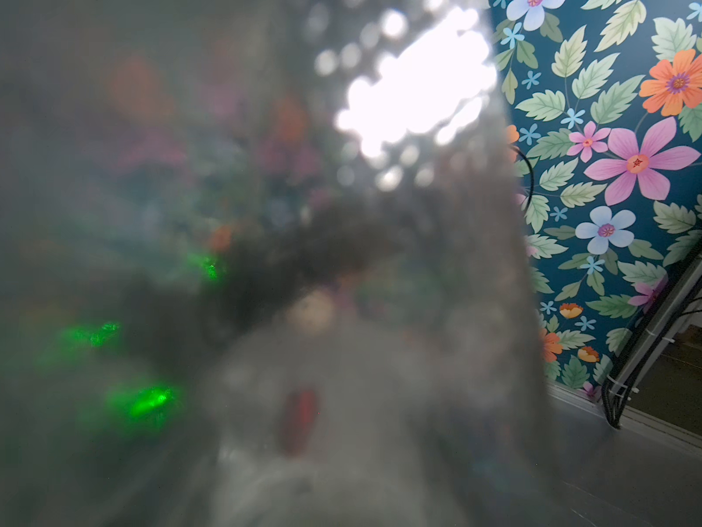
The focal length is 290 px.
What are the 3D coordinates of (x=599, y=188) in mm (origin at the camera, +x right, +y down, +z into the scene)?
(440, -125, 561)

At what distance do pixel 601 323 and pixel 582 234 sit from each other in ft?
0.589

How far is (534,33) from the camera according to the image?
20.66 inches

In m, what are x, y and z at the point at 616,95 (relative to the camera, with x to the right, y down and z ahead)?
(0.430, -0.256, 0.518)

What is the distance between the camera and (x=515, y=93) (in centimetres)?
56.2

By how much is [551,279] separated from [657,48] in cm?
37.2

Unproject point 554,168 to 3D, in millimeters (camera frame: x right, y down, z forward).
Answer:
(374, -164, 579)

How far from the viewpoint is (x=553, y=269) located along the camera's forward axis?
2.071ft

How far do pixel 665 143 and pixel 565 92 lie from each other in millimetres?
166

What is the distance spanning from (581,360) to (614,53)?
1.754 ft

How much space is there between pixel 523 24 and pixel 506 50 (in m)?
0.037

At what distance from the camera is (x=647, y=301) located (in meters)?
0.587

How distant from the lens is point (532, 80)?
0.547 meters

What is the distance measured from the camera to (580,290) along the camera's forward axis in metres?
0.626

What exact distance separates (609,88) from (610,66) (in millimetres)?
30

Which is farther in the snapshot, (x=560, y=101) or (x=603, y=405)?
(x=603, y=405)

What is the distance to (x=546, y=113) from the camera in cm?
55.6

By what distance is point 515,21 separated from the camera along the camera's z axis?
0.528 m

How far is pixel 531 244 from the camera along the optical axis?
0.631 meters
